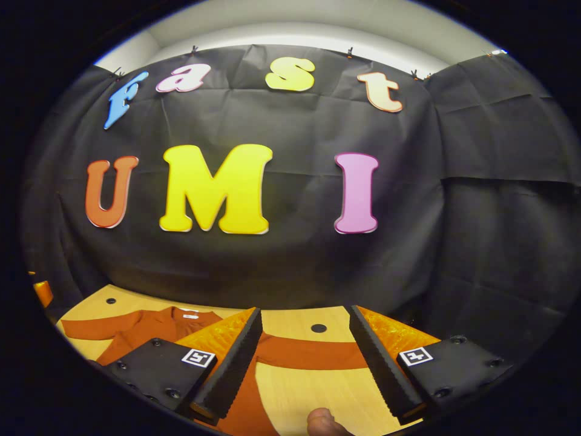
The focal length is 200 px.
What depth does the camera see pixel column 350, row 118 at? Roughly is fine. Roughly 67cm from the viewpoint.
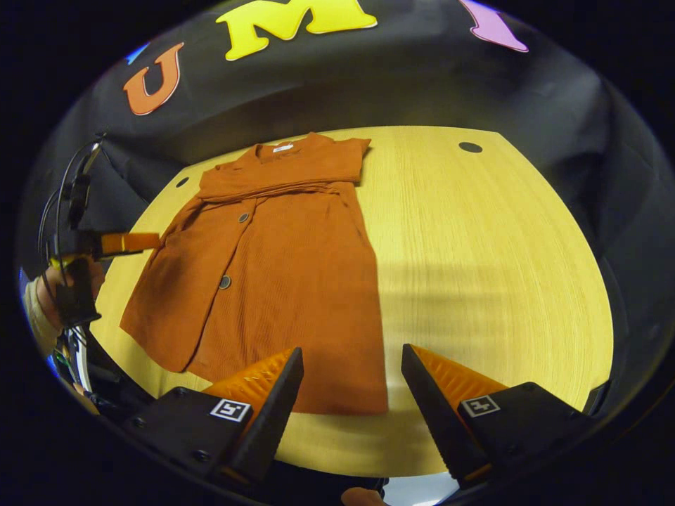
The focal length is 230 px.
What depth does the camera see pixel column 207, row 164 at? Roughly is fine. Roughly 62cm from the viewpoint.
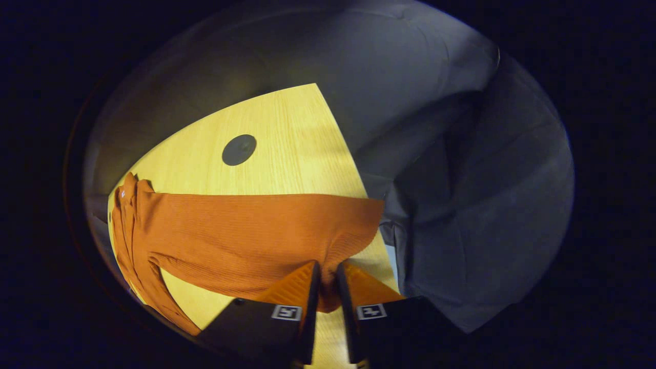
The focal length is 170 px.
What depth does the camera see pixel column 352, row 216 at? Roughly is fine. Roughly 16cm from the viewpoint.
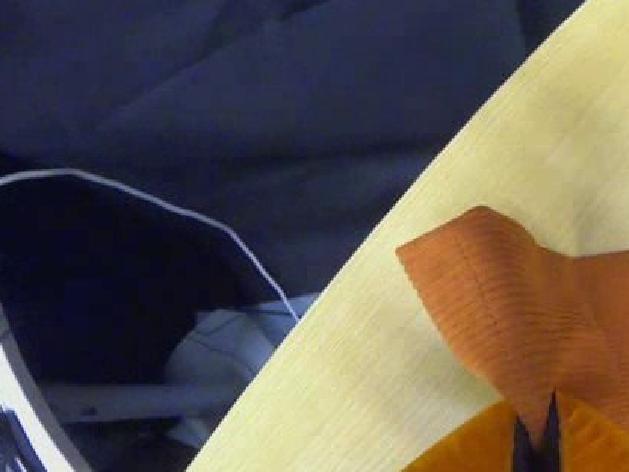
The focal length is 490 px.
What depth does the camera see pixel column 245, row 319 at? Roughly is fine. Roughly 109cm from the viewpoint.
